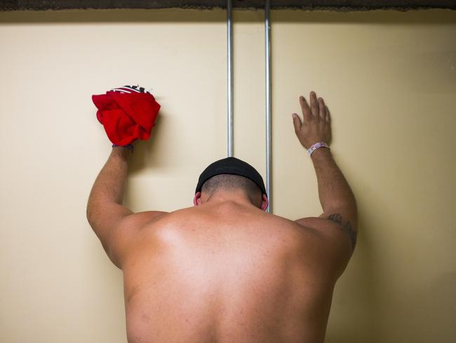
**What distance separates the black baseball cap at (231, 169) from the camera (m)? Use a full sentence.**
From where the picture was taken, the black baseball cap at (231, 169) is about 1.26 metres away.

